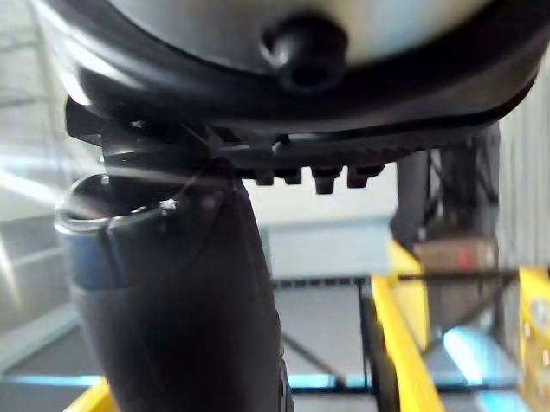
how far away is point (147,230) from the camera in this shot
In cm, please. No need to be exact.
About 6 centimeters.
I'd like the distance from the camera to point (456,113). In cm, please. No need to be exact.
About 6 centimeters.
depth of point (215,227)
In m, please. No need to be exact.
About 0.06 meters.
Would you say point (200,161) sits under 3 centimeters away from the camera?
No.
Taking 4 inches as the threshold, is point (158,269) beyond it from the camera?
No.
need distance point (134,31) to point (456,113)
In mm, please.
About 70 millimeters.
